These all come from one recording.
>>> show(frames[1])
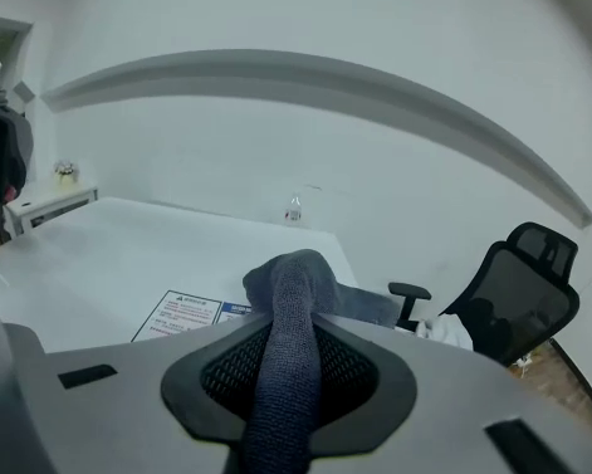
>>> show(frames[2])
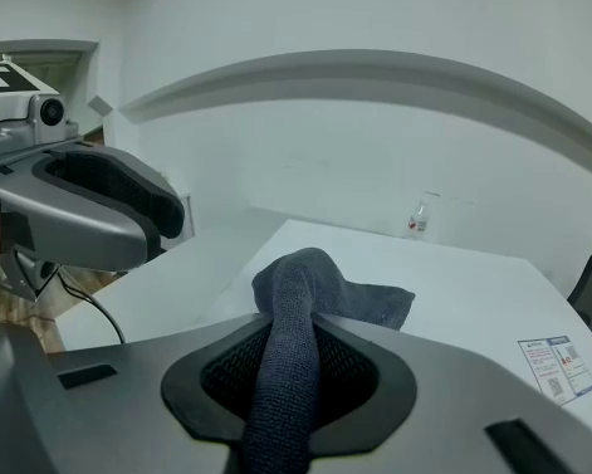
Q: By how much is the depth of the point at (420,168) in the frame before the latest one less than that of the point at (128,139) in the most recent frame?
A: 547 mm
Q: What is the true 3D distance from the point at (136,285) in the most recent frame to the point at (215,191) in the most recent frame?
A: approximately 869 mm
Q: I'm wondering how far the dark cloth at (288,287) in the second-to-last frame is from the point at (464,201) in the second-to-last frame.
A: approximately 1144 mm
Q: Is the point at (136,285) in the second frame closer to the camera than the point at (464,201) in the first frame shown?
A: yep
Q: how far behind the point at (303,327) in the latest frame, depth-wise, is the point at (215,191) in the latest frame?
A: approximately 1103 mm
